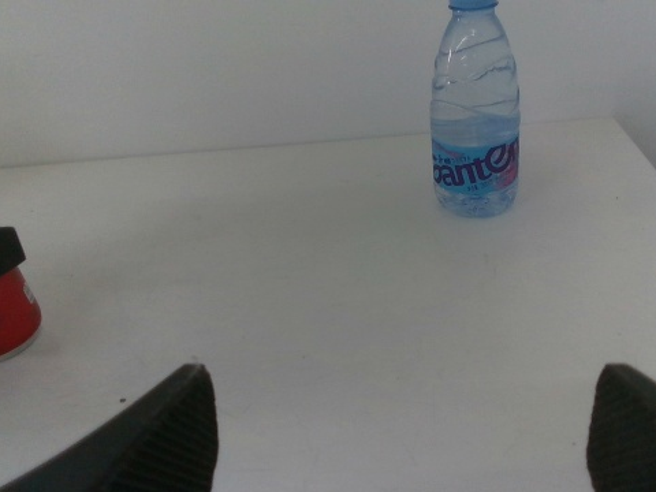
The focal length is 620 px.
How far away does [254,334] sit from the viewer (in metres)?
0.38

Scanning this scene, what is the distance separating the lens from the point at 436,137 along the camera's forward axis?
1.474 ft

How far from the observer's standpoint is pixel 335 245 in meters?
0.46

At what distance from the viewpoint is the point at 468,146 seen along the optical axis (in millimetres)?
432

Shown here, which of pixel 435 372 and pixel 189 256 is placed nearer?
pixel 435 372

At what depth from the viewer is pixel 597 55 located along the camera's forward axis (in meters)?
0.57

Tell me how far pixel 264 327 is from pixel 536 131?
0.35 metres

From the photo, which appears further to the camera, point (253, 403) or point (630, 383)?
point (253, 403)

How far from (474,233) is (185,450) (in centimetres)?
37.2

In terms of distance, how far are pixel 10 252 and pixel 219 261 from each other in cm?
14.2

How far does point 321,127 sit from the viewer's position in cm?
62.1

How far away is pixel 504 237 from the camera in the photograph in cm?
43.8

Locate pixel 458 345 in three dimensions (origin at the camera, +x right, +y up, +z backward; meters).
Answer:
(0.074, -0.056, -0.348)

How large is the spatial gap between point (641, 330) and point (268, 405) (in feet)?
0.69

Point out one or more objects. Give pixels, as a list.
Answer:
- water bottle (479,115)

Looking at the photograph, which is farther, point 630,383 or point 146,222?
point 146,222

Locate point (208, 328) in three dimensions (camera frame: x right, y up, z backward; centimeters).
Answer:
(-7.4, -5.2, -39.0)

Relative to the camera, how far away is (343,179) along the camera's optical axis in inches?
21.58
